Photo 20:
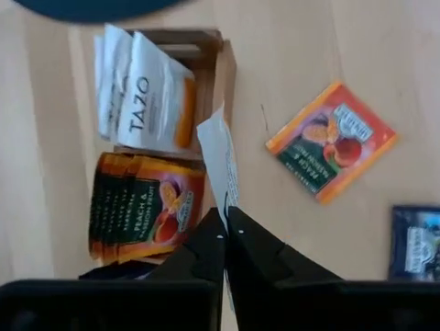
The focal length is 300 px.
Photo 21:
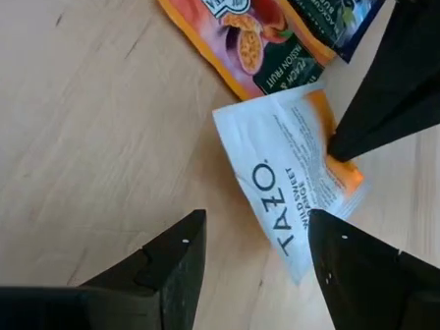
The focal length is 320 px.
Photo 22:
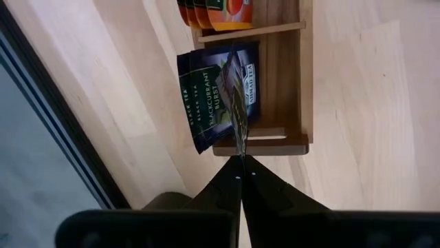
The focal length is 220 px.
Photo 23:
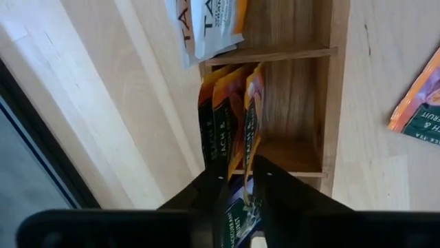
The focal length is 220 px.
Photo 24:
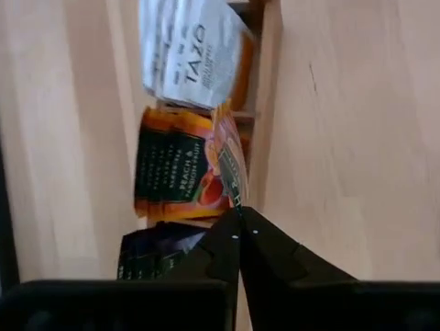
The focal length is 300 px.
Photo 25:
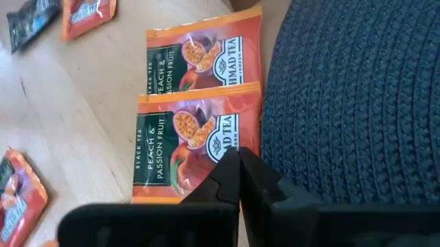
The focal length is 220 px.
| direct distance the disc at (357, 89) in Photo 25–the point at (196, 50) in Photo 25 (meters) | 0.09 |
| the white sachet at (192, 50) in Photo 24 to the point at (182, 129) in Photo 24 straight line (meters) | 0.05 |
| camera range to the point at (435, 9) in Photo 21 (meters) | 0.10 |
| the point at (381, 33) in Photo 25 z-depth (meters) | 0.10 |
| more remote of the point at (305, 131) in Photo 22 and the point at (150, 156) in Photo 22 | point at (150, 156) in Photo 22 |
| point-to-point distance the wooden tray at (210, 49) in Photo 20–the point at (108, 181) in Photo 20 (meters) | 0.11 |
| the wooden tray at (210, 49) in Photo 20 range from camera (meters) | 0.20 |
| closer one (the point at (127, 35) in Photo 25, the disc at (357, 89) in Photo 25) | disc at (357, 89) in Photo 25 |
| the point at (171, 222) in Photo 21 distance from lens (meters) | 0.11 |
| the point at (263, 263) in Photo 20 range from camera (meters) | 0.07 |
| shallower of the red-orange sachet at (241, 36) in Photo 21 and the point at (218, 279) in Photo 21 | point at (218, 279) in Photo 21 |
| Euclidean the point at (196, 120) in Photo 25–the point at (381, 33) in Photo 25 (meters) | 0.10 |
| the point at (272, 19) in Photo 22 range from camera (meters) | 0.18 |
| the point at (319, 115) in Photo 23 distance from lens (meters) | 0.15 |
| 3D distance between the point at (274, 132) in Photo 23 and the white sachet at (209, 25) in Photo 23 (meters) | 0.11 |
